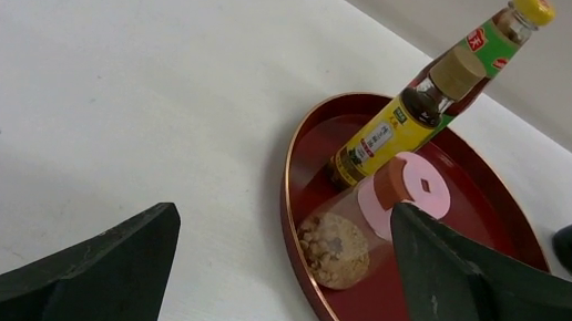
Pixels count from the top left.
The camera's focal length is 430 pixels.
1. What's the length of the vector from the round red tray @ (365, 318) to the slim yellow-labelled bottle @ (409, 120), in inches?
5.9 in.
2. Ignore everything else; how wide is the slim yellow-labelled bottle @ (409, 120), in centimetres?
3.9 cm.
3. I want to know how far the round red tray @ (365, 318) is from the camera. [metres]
0.319 m.
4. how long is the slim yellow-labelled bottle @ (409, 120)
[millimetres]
146 mm.
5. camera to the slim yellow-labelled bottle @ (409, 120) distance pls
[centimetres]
30.9 cm.
